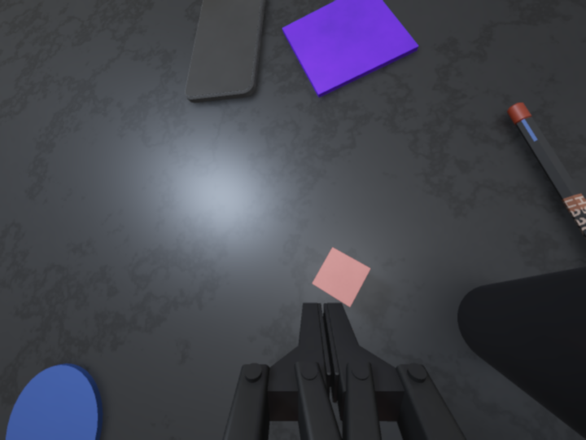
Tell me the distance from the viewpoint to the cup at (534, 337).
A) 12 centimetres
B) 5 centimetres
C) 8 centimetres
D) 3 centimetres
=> C
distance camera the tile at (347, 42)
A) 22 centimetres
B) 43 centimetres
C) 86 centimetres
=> A
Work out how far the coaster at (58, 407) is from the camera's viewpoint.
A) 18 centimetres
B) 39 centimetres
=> A
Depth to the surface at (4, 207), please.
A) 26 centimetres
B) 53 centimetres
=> A
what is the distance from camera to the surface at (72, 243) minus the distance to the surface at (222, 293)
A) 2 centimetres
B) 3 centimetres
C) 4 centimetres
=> C
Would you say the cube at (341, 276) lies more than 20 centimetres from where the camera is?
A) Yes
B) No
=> B
